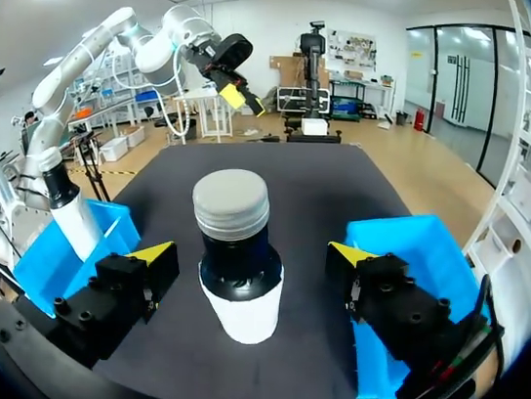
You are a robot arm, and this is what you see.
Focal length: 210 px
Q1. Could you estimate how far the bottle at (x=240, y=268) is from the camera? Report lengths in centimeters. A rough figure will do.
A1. 11 centimetres

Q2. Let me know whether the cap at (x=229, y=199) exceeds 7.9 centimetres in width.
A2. No

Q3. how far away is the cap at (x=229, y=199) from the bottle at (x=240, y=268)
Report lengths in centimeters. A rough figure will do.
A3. 4 centimetres

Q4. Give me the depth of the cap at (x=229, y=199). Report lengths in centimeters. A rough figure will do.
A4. 10 centimetres

